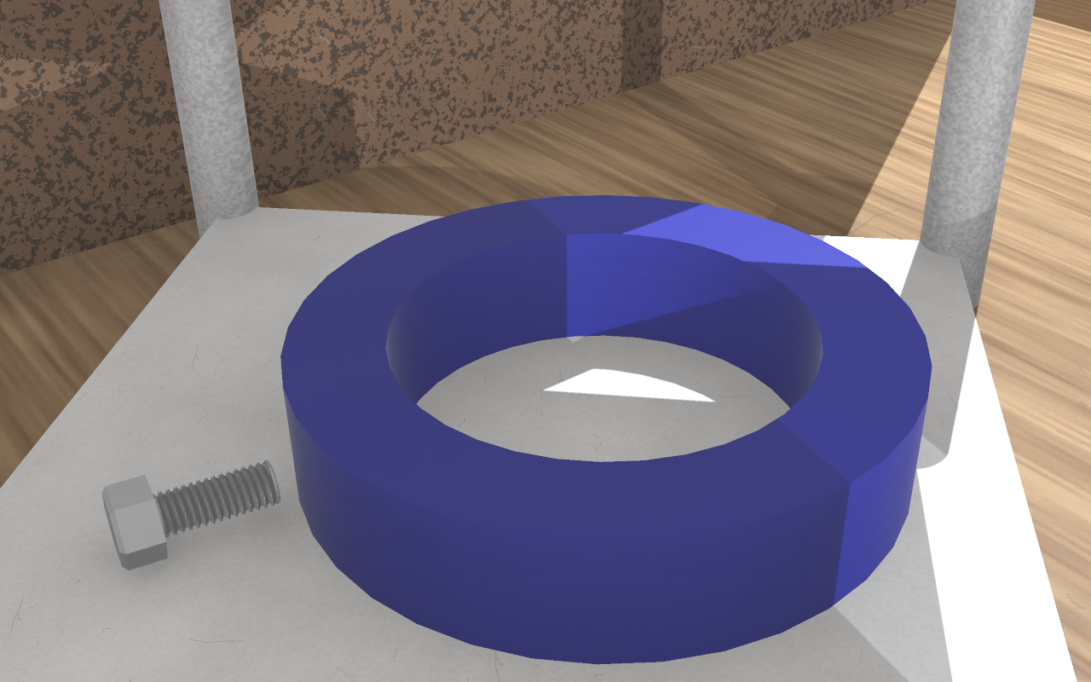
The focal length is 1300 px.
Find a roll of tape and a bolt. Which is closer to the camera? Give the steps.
Roll of tape: at (610, 524), depth ≈ 18.3 cm
Bolt: at (180, 509), depth ≈ 21.3 cm
Depths: 18.3 < 21.3
Closer to the camera: roll of tape
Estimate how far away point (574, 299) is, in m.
0.268
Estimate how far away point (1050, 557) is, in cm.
23.3
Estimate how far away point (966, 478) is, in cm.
23.0
